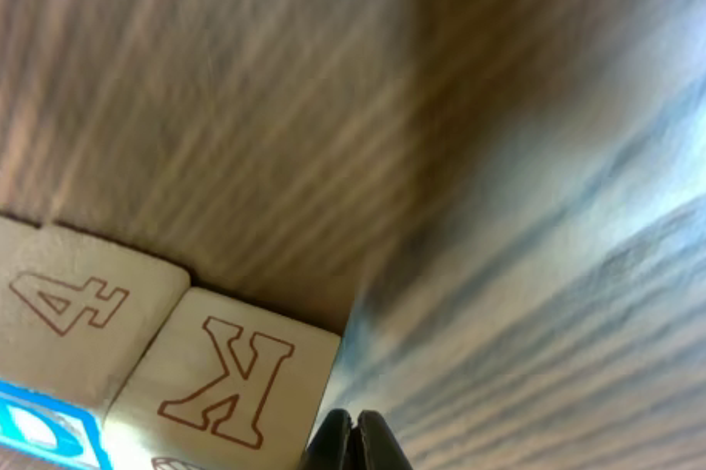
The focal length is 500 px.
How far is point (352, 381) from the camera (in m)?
0.106
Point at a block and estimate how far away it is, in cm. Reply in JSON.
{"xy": [31, 352], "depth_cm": 8.1}
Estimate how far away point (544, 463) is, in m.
0.109
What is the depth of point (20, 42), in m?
0.071
